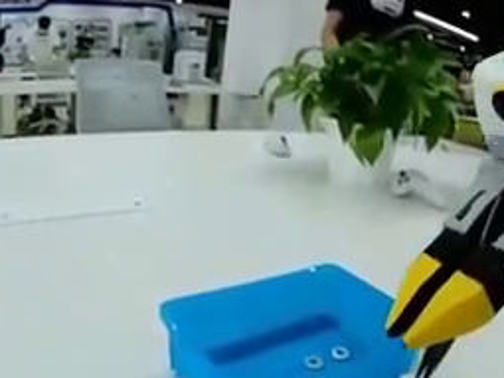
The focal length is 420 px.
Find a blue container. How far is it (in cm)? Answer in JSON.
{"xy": [281, 355], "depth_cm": 31.2}
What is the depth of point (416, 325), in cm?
19.2
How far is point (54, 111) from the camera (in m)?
4.008
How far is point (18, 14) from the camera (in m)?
4.141
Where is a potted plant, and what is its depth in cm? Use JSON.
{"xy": [378, 90], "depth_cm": 67.9}
